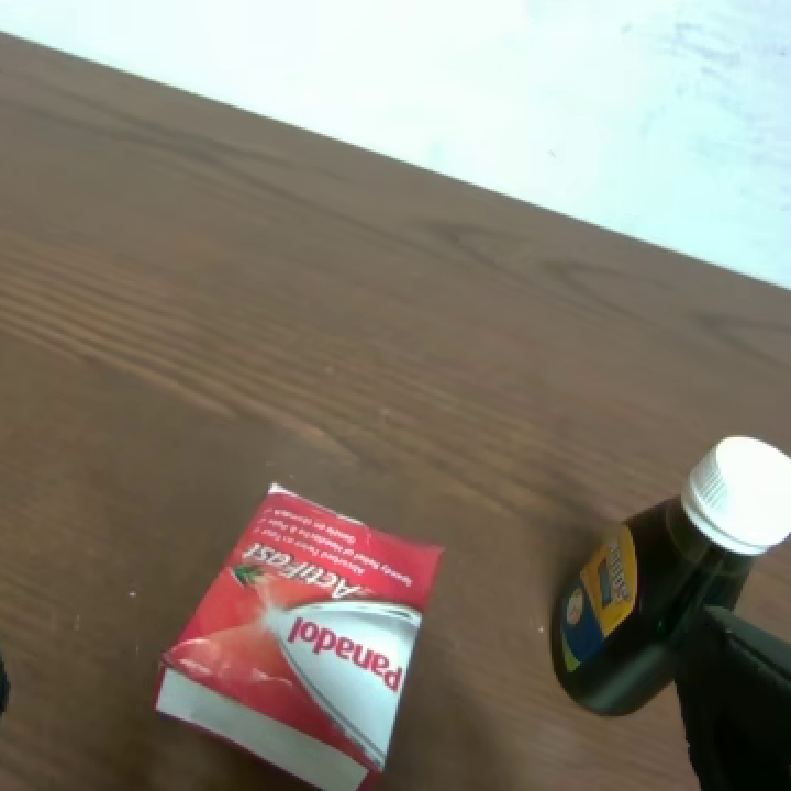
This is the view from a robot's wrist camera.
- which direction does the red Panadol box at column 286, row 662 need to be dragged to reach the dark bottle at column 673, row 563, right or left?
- Right
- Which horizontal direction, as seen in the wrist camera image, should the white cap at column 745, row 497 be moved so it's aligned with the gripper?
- Left
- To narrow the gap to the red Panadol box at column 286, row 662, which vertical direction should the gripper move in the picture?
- Down
